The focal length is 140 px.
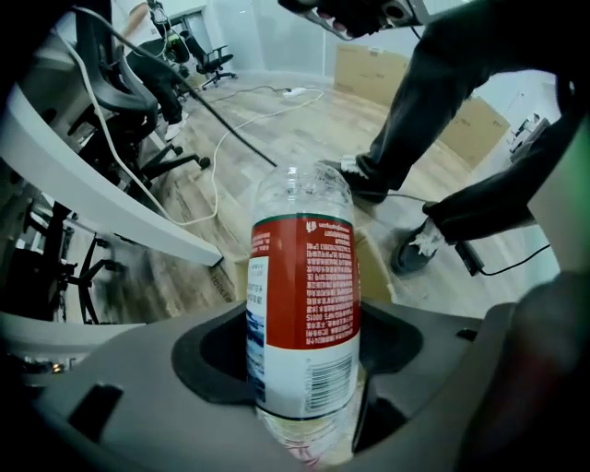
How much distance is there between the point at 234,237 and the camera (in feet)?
1.47

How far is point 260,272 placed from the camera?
8.2 cm

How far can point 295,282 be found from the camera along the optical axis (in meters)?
0.07

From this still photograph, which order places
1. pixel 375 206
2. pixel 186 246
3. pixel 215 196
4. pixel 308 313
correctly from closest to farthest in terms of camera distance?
pixel 308 313 → pixel 186 246 → pixel 375 206 → pixel 215 196

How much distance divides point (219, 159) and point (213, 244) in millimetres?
466

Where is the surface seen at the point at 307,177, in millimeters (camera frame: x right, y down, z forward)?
(7, -39, 93)

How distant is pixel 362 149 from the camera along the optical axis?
0.56 metres

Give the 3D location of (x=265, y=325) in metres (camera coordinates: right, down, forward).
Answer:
(-0.018, 0.054, 0.071)

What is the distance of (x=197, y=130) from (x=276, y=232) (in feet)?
4.30

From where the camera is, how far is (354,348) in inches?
2.89

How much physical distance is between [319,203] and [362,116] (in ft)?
3.32

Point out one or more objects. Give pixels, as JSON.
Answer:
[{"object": "clear plastic bottle", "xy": [301, 303]}, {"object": "box", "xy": [376, 270]}]

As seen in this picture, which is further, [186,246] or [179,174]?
[179,174]

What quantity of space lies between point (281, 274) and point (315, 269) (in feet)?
0.06

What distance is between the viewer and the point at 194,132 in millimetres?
787

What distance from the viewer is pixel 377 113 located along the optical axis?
2.240 feet

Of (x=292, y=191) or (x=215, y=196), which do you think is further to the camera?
(x=215, y=196)

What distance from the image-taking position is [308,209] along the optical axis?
3.30 inches
